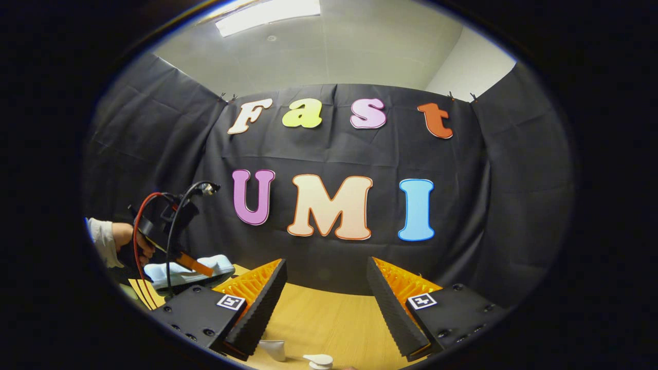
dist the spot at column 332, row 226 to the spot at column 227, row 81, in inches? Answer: 135 inches
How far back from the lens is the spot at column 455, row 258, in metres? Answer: 0.55 metres
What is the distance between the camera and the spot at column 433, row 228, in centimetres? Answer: 60 centimetres
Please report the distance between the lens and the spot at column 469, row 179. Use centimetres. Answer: 60 centimetres
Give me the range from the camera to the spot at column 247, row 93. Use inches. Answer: 96 inches
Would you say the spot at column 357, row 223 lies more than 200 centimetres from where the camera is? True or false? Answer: false
